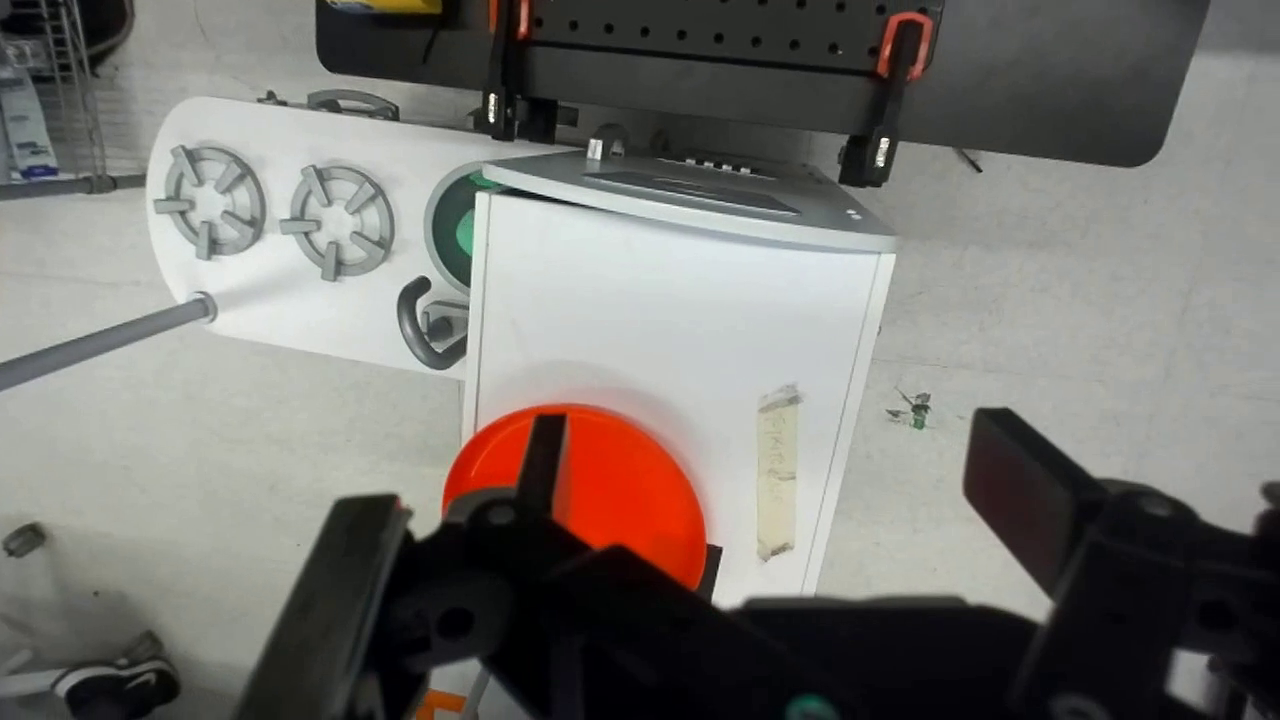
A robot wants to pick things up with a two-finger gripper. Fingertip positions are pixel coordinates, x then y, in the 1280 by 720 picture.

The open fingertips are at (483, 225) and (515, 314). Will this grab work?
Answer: No

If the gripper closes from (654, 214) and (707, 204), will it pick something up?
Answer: No

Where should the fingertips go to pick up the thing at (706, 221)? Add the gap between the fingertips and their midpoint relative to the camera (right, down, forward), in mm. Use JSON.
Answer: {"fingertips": [[676, 236], [685, 182]], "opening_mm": 31, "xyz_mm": [25, -87, 424]}

